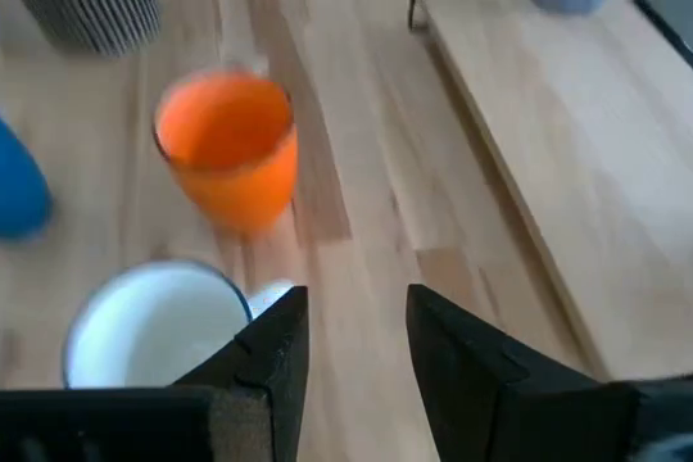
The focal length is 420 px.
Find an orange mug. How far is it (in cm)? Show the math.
Pixel: (225, 117)
Endpoints: (199, 74), (273, 222)
Apparent span = sqrt((273 - 199)^2 + (222 - 74)^2) = 165 px
Actual span ≈ 11.3 cm
Depth = focal length * actual span / apparent span = 420 * 11.3 / 165 = 28.8 cm
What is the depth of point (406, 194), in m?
0.350
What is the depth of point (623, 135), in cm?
32.0
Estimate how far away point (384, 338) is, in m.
0.292
